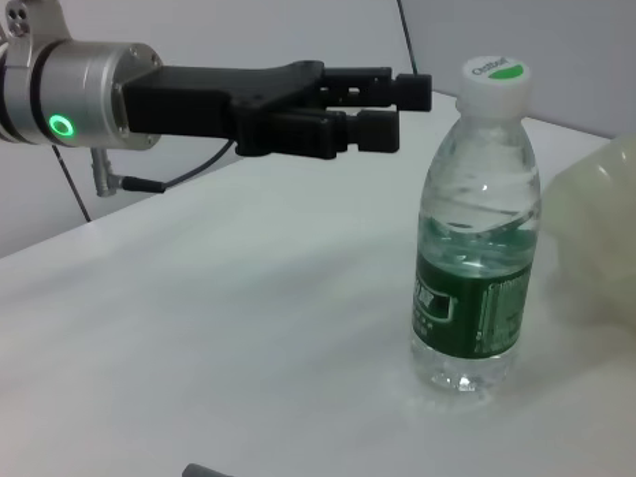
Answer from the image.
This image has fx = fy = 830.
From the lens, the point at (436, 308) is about 419 mm away.
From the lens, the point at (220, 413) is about 501 mm away.
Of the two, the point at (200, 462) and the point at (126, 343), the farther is the point at (126, 343).
